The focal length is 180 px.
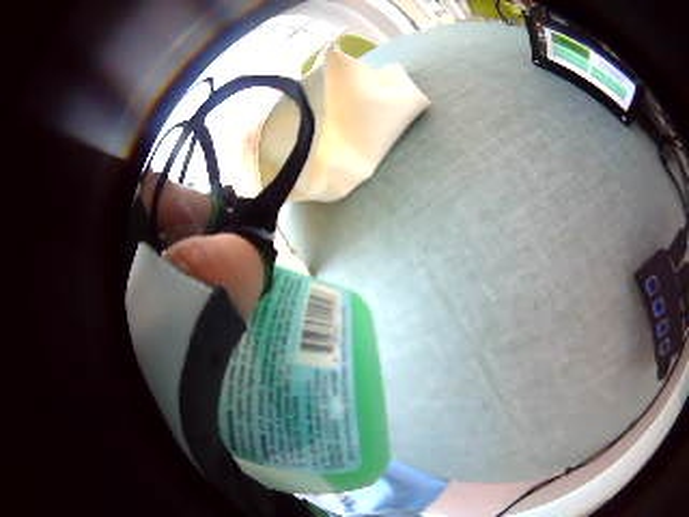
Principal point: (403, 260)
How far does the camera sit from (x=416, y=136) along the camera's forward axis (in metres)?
0.143

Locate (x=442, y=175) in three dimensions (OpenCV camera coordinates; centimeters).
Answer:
(3.2, -7.1, 13.4)

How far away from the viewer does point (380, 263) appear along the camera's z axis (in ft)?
0.557

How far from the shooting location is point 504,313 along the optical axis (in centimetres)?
11.3

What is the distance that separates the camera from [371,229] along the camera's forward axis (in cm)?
17.5

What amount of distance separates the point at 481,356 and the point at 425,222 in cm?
12.1

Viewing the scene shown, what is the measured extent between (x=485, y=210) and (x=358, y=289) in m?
0.147

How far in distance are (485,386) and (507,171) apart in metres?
0.178

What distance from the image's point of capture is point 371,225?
17.4 cm

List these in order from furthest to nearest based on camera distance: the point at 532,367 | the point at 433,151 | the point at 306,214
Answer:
1. the point at 306,214
2. the point at 433,151
3. the point at 532,367

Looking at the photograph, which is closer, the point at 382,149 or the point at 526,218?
the point at 526,218

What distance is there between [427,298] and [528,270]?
84mm

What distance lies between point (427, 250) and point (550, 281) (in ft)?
0.326

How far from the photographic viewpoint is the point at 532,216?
101 millimetres

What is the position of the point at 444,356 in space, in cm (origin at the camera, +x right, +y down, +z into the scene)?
(3.5, 8.4, 13.7)

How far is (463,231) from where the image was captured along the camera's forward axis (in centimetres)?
12.8

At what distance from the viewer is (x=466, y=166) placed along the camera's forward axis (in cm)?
12.4

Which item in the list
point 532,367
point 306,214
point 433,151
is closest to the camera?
point 532,367

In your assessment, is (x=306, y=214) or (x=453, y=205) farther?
(x=306, y=214)

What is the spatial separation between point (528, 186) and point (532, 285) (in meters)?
0.072

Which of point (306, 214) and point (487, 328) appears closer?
point (487, 328)

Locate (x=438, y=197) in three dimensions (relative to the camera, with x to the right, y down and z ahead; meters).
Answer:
(0.028, -0.052, 0.137)

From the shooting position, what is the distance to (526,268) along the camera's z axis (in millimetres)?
105
